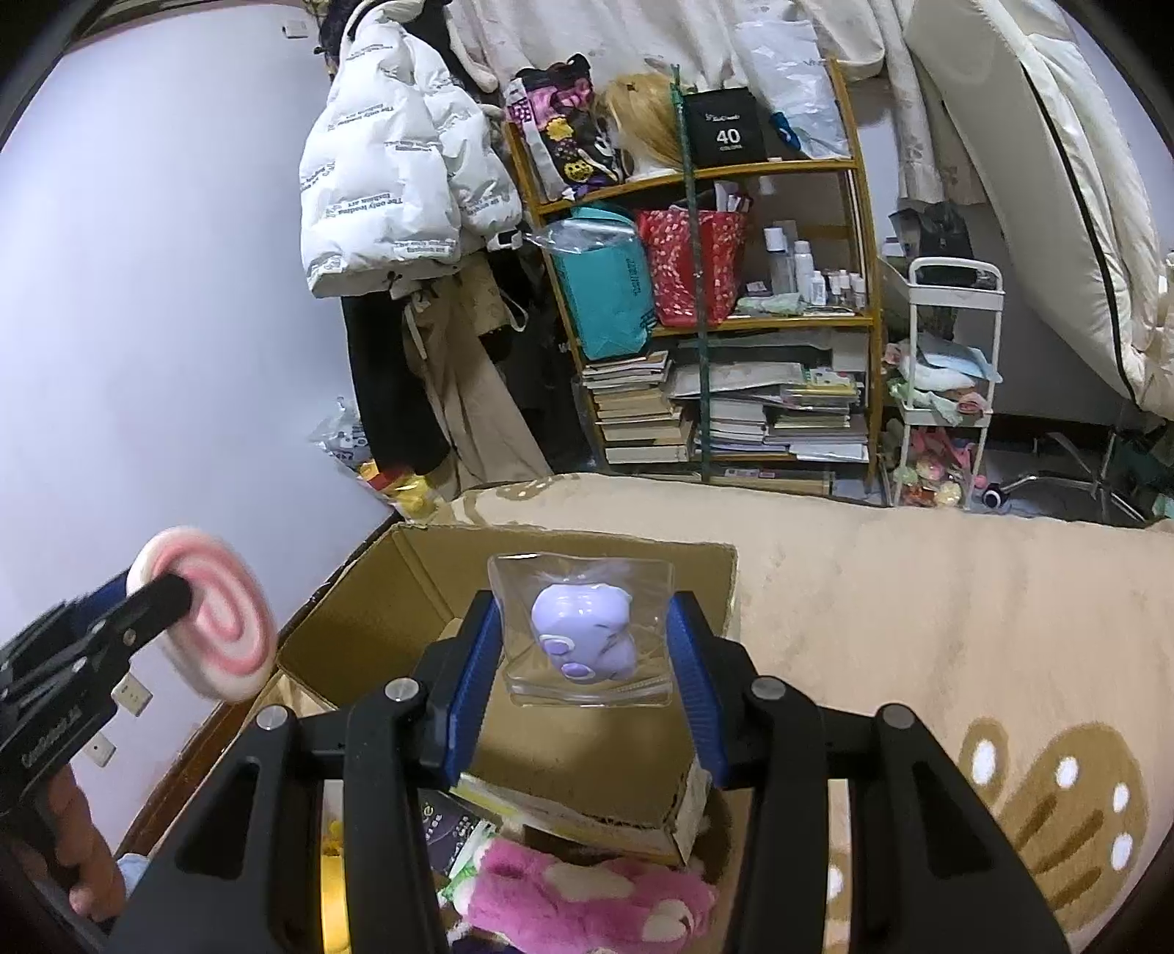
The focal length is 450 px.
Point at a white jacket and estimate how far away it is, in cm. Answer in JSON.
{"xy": [405, 187], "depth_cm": 59.1}
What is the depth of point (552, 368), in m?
1.118
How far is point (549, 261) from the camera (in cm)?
87.8
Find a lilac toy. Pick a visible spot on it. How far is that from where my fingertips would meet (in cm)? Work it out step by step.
Where the fingertips would meet: pixel (588, 611), depth ≈ 12.9 cm
Lilac toy: pixel (580, 621), depth ≈ 12.0 cm
Ahead = object depth − fingertip depth = 12.0 − 12.9 = -0.9 cm
Right of the fingertips ≈ -0.2 cm
Down from the fingertips ≈ 0.0 cm
Distance = √(ahead² + right² + down²) = √((-0.9)² + (-0.2)² + 0.0²) = 0.9 cm
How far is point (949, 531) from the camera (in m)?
0.302
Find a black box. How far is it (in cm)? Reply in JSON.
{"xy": [723, 127], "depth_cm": 62.0}
